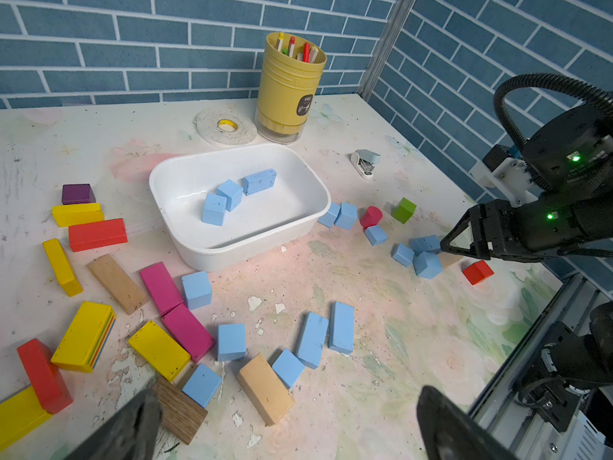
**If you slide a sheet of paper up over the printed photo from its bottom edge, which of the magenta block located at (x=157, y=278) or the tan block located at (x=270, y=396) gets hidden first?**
The tan block

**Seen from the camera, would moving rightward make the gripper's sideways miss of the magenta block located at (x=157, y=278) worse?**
Yes

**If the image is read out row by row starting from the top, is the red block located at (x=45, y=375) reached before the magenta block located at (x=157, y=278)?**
No

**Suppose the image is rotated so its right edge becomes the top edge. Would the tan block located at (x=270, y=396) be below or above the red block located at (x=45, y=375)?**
Above

